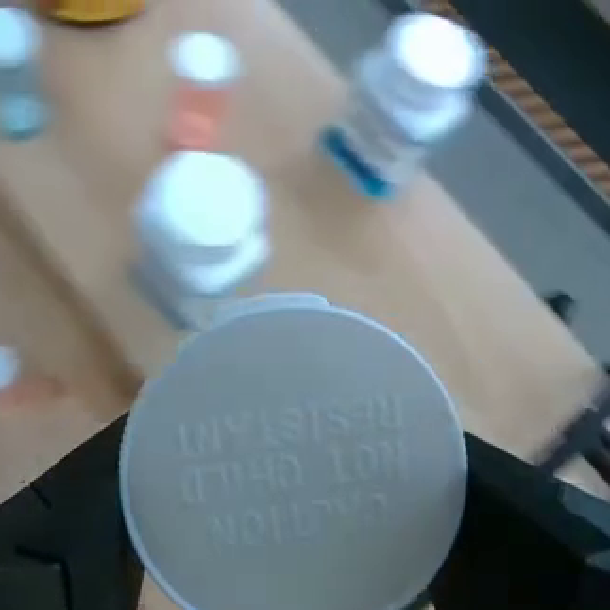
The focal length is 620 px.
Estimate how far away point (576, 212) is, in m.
1.70
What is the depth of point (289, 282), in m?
0.31
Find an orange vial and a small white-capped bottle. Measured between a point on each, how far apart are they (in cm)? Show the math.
Orange vial: pixel (204, 57), depth ≈ 27.2 cm
Small white-capped bottle: pixel (201, 210), depth ≈ 22.5 cm
Gap across the image ≈ 7.8 cm
Depth gap = 27.2 − 22.5 = 4.7 cm
Total distance = √(gap across the image² + depth gap²) = √(7.8² + 4.7²) = 9.1 cm
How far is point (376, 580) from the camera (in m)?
0.08
